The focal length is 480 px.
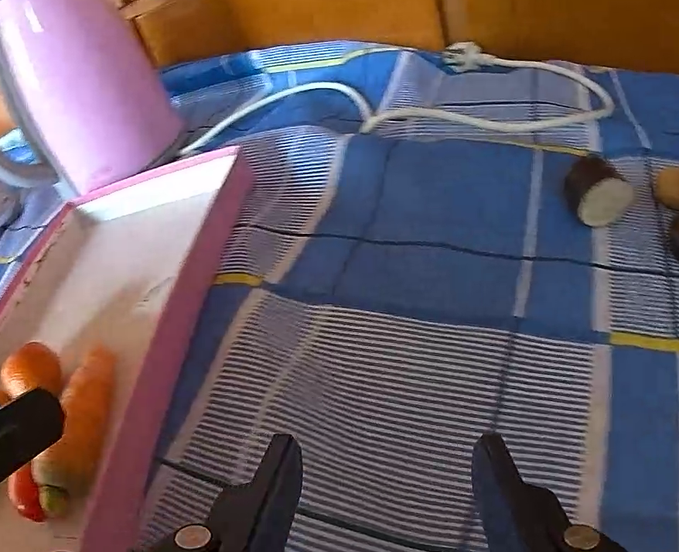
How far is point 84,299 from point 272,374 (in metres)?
0.178

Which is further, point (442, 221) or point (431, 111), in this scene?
point (431, 111)

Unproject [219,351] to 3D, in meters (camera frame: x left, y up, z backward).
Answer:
(0.060, -0.037, -0.230)

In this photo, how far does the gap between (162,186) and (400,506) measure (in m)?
0.297

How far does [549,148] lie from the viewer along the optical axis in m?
0.286

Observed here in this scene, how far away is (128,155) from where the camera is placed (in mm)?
388

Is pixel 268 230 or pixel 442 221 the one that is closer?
pixel 442 221

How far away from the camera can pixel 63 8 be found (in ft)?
0.994

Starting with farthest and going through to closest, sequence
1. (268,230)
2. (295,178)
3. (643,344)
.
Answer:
(295,178), (268,230), (643,344)

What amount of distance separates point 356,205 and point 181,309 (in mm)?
123

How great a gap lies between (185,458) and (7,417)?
0.092 metres

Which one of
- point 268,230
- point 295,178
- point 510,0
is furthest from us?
point 510,0

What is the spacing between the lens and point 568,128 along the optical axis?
292 mm

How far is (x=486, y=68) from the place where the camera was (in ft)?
1.318

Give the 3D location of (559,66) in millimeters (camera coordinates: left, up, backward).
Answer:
(-187, 189, -356)

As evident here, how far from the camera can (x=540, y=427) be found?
0.162 metres

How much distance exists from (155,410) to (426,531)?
0.130 meters

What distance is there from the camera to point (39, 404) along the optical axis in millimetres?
126

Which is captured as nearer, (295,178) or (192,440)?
(192,440)

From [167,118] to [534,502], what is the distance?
439 mm

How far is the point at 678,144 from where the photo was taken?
261mm

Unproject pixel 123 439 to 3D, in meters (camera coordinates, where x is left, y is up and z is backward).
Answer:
(0.091, -0.065, -0.173)

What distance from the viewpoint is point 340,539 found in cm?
14.9
